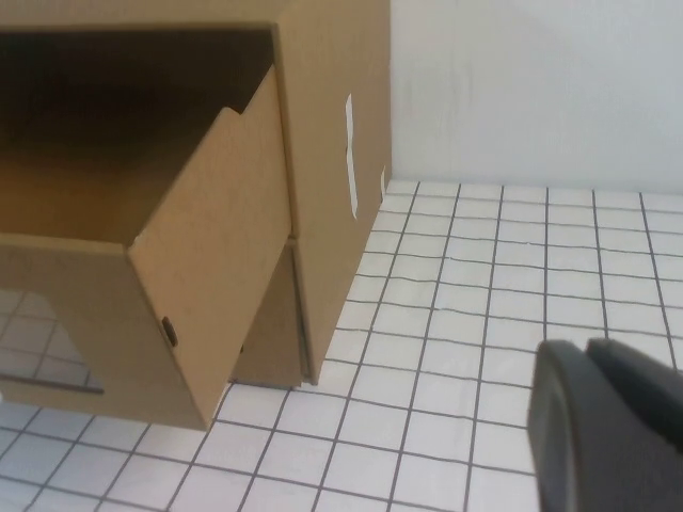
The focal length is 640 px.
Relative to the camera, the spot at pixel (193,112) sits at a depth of 0.527m.
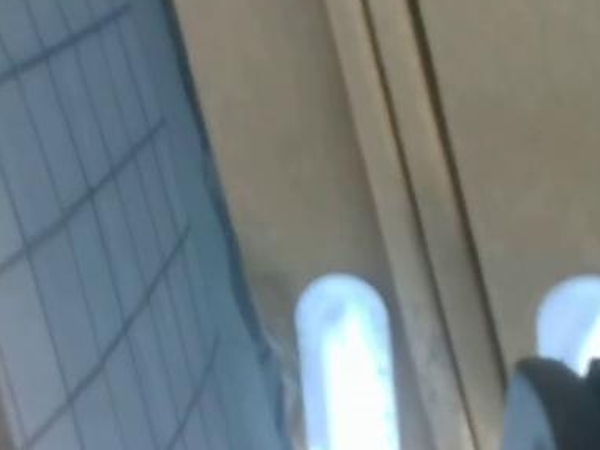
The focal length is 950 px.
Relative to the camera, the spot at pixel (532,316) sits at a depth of 0.157m.
